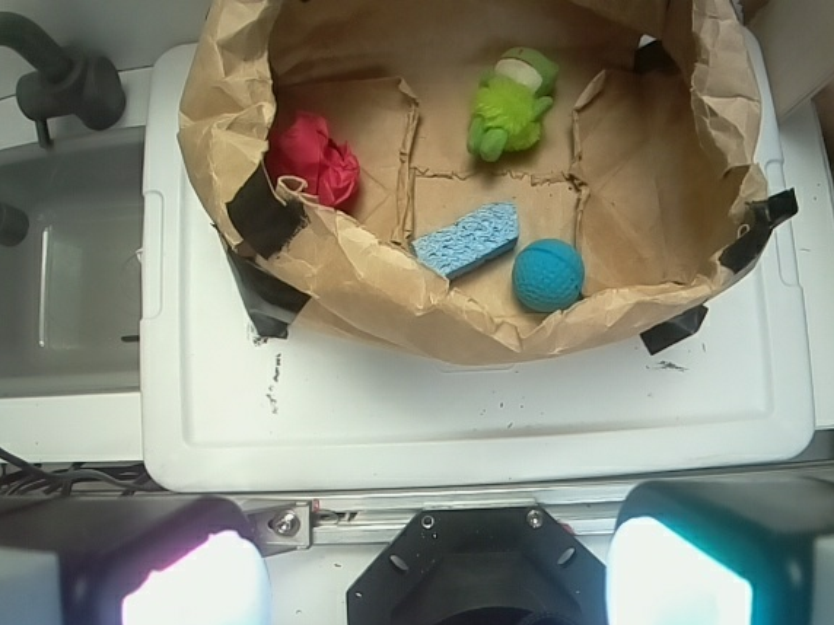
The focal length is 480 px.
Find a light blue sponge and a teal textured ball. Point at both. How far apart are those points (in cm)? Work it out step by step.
Light blue sponge: pixel (465, 238), depth: about 27.7 cm
Teal textured ball: pixel (547, 274), depth: about 25.9 cm
Gap in the image plane: about 4.9 cm
Depth gap = 27.7 - 25.9 = 1.8 cm
Distance = sqrt(gap in the image plane^2 + depth gap^2) = sqrt(4.9^2 + 1.8^2) = 5.2 cm
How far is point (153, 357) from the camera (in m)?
0.298
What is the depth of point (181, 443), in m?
0.291
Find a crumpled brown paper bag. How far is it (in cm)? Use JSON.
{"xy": [355, 277], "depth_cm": 17.6}
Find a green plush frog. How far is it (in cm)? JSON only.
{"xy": [511, 104], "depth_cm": 27.3}
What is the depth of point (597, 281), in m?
0.285
